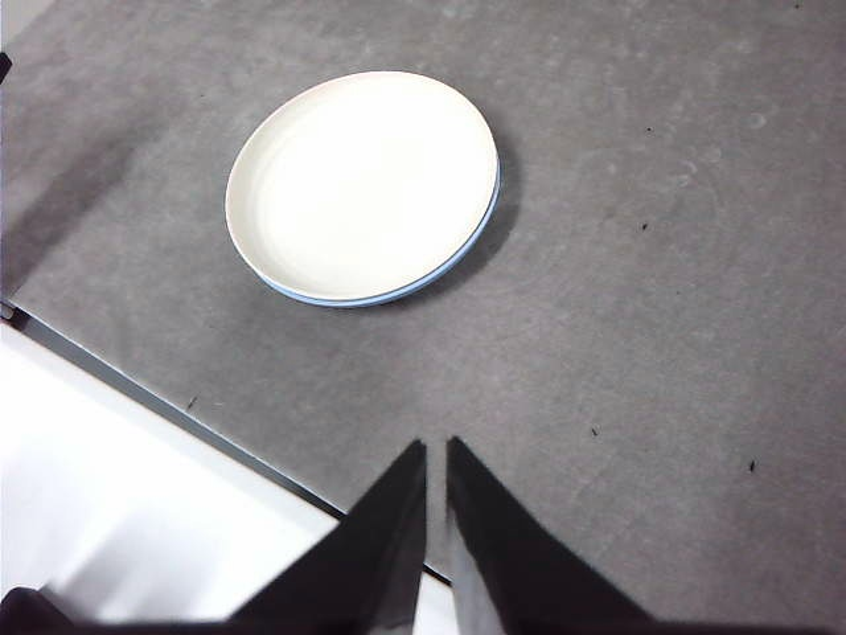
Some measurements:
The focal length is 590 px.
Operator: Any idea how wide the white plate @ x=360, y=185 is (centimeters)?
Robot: roughly 20.2 cm
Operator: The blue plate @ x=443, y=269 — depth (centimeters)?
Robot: Around 39.6 cm.
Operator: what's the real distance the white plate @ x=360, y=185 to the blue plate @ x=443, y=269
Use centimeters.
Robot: Just about 11.5 cm.
